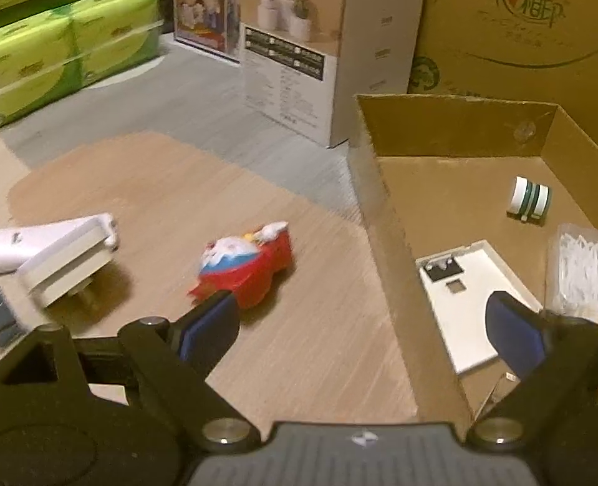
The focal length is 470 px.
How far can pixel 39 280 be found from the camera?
0.240 metres

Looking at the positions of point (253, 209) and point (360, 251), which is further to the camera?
point (253, 209)

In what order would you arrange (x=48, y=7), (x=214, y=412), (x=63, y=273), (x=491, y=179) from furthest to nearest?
(x=48, y=7) > (x=491, y=179) > (x=63, y=273) > (x=214, y=412)

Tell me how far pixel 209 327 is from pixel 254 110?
1.287 feet

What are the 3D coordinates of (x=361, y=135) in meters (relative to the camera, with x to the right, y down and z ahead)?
(0.046, -0.081, 0.342)

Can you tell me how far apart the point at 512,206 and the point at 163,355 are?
0.338 meters

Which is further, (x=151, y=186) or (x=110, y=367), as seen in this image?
(x=151, y=186)

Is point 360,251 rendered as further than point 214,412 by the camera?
Yes

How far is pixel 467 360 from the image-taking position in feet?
0.862

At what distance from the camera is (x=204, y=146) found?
0.428 meters

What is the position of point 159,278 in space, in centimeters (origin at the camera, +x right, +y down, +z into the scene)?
(-9.6, 2.6, 31.0)

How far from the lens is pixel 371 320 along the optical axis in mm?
292

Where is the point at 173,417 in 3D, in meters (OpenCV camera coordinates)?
(-0.020, 0.028, 0.069)

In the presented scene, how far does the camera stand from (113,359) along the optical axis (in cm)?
9.2

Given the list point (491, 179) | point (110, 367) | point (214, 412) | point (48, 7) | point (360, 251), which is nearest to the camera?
point (214, 412)

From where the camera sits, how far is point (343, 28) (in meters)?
0.351

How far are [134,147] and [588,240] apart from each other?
404 millimetres

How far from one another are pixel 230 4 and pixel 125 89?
0.166 m

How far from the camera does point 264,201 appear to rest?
0.374 metres

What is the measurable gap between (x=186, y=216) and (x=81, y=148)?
15.5 centimetres

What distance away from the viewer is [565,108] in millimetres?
390

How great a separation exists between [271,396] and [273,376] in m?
0.013

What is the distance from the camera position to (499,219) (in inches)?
14.22
